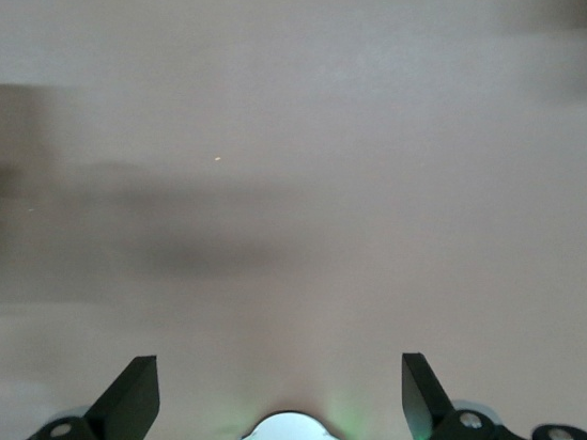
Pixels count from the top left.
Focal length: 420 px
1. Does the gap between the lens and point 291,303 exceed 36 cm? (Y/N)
Y
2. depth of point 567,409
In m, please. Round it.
0.71
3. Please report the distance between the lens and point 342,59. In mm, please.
592
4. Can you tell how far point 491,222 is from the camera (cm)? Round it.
64
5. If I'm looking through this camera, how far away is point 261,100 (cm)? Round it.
61
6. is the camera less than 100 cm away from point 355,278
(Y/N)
Y
